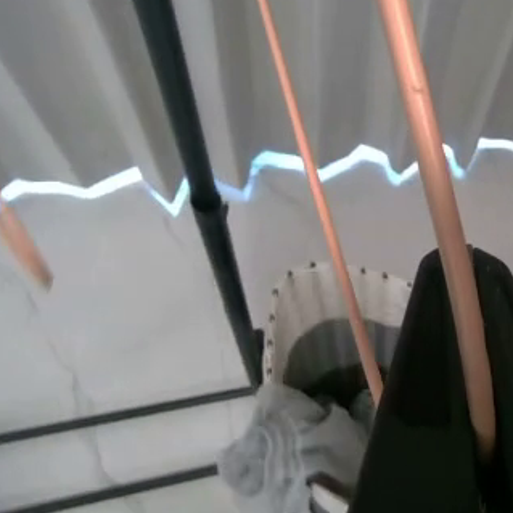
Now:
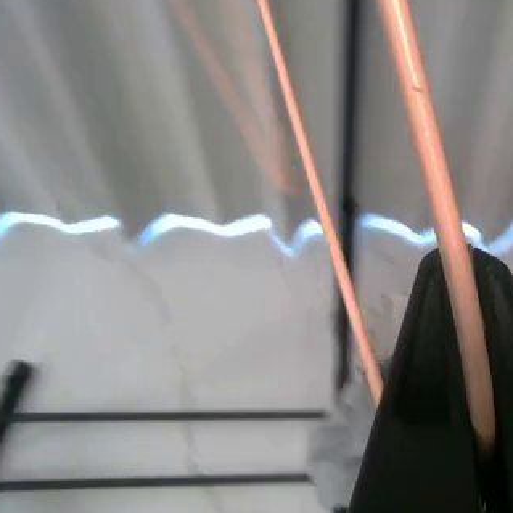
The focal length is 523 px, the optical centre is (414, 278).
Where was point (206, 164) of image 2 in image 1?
[41, 117]
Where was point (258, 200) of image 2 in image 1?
[124, 151]
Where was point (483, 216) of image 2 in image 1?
[392, 142]
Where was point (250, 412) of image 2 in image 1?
[158, 404]
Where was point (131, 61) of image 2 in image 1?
out of view
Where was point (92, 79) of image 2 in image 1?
out of view
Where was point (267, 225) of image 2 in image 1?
[141, 179]
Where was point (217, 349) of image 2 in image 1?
[107, 338]
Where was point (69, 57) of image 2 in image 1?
out of view
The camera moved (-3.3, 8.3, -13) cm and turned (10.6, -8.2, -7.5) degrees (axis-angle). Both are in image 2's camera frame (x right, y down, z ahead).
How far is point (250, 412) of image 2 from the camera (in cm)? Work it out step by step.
Match in image 1: (158, 404)
Lens distortion: small
Corrected for the turn = (158, 404) rotated by (-10.6, 8.2, 7.5) degrees = (214, 470)
Disparity in y = 470 − 412 = 58 px
Pixels from centre = 470 − 278 = 192 px
Depth = (focal length × move down − pixels from centre × move ahead) ÷ disparity = (523 × 8.3 − 192 × (-13)) ÷ 58 = (4340.9 − (-2496)) ÷ 58 = 6836.9 ÷ 58 = 117.9 cm
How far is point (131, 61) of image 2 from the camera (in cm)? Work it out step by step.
Match in image 1: out of view, so can't triangulate
Depth ≈ 109.8 cm
